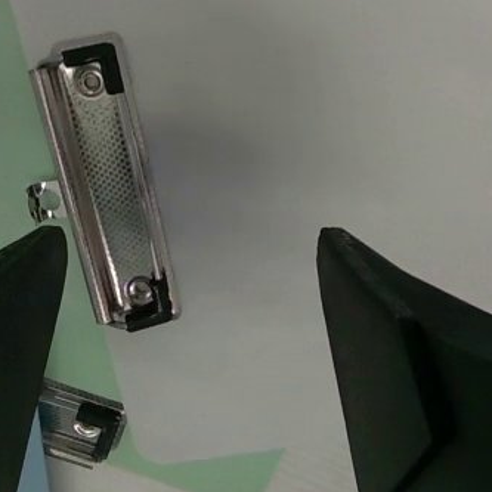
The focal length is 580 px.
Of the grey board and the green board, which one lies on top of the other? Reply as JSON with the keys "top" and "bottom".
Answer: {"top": "grey board", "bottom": "green board"}
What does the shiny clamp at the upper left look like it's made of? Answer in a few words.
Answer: Shiny metal with black corner pieces
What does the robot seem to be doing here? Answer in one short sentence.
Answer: It seems to be reaching towards some stacked clipboards, perhaps to pick one up.
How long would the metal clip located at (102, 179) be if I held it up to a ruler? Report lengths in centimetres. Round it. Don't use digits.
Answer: ten centimetres
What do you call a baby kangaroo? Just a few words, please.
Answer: A joey
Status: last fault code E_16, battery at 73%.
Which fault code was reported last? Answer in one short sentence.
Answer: The last fault code reported was E_16.
